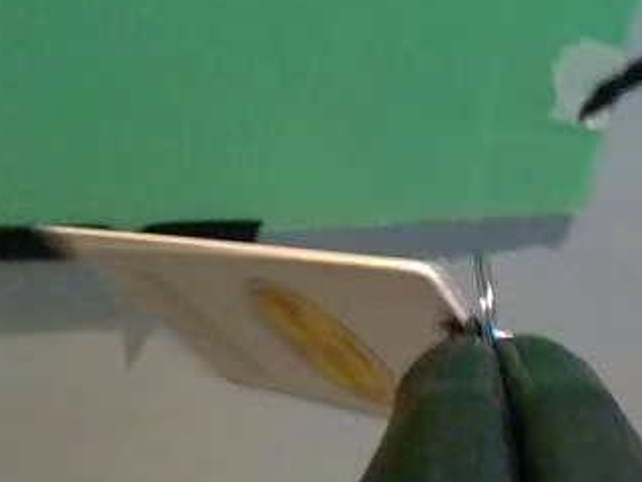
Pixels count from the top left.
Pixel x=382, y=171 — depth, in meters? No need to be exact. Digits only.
0.42
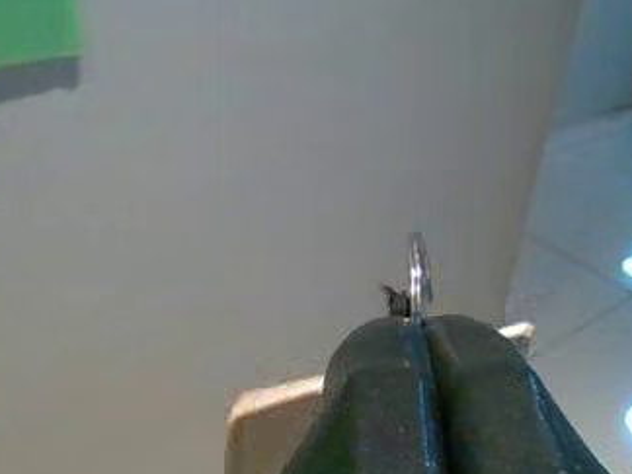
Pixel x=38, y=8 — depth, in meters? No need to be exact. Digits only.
0.56
